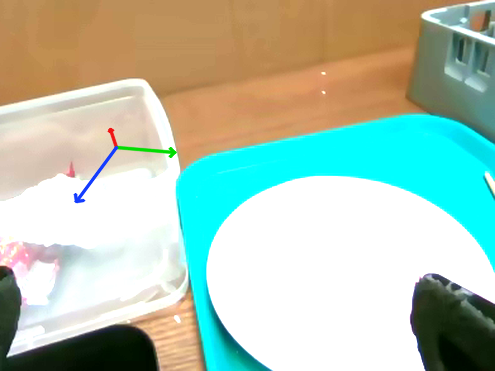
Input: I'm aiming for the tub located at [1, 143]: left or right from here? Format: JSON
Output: {"result": "left"}
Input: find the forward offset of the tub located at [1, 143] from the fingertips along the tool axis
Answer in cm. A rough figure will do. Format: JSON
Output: {"result_cm": 27}
